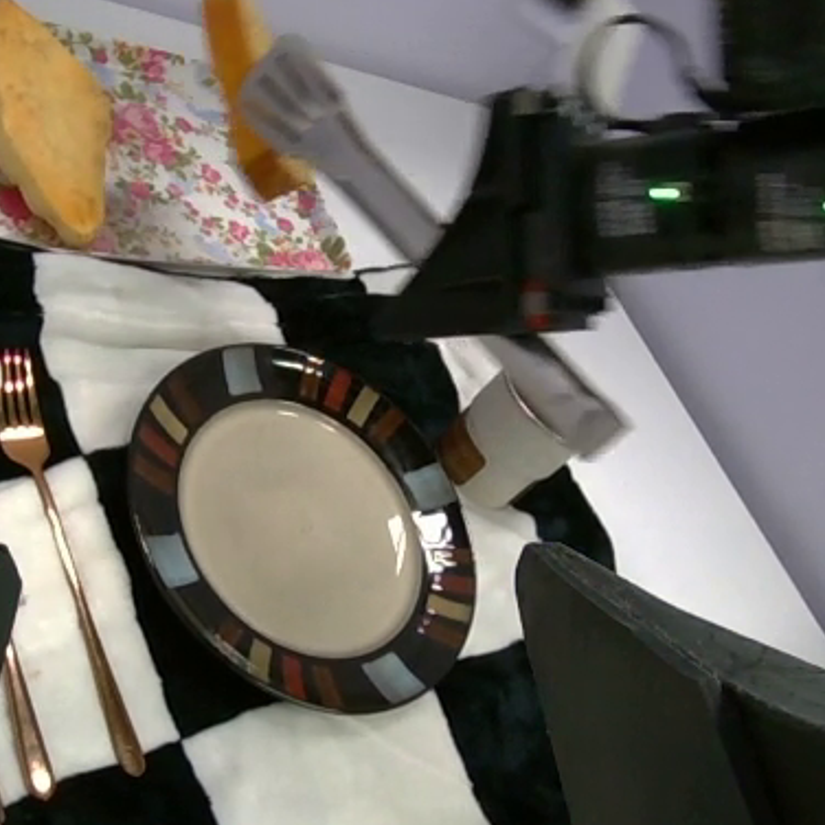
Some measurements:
(1) For someone opposite the camera, to bring the cup at (496, 448) closer to the fork at (14, 376), should I say move it to your right or left?
Solution: right
(2) If a flashlight at the fork at (14, 376) were aimed straight at the cup at (496, 448), which way across the photo would its beam point, left or right?
Solution: right
